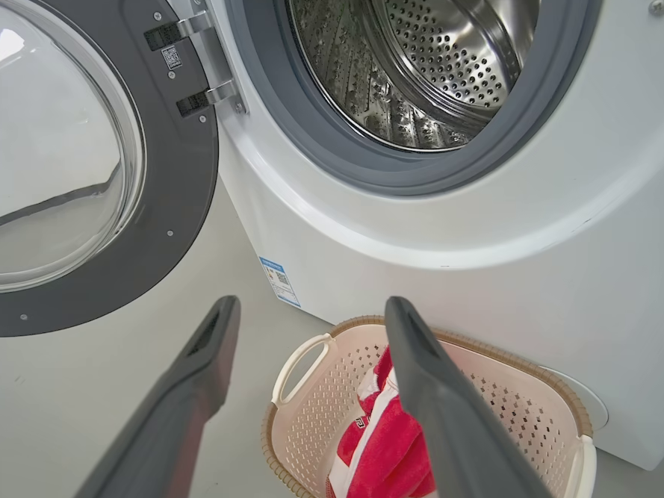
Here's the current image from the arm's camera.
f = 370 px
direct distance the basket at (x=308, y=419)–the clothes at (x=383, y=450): 14.7 centimetres
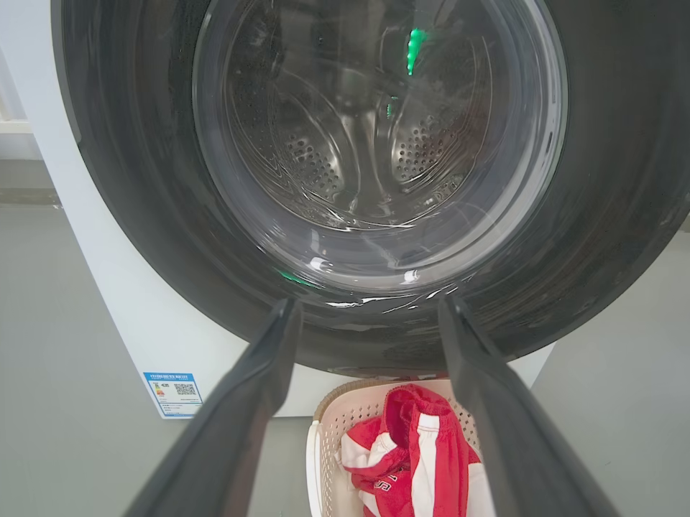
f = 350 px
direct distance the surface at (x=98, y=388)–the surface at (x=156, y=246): 44.9 centimetres
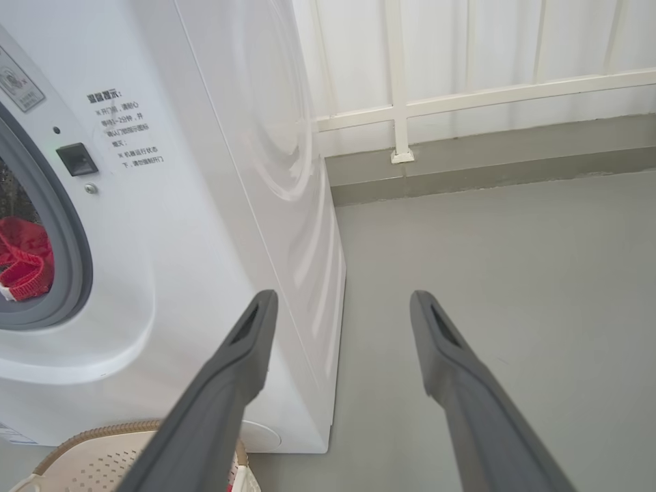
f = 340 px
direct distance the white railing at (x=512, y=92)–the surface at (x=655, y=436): 87.1 centimetres
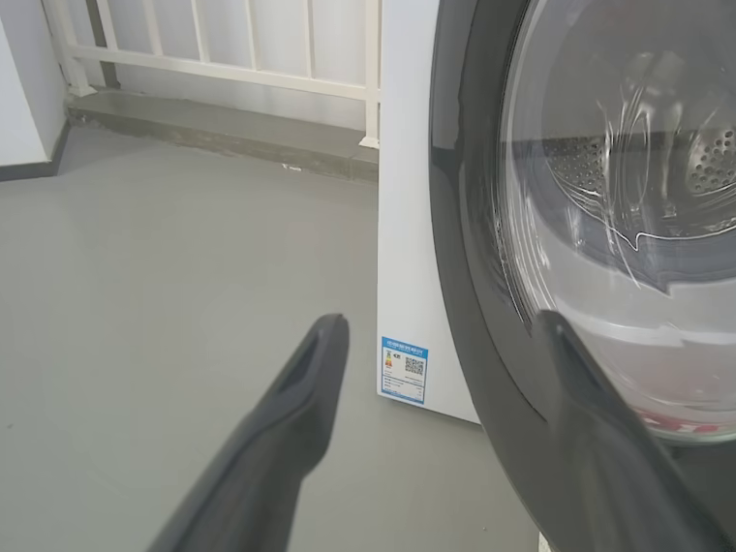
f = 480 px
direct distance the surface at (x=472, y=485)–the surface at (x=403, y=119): 46.0 centimetres
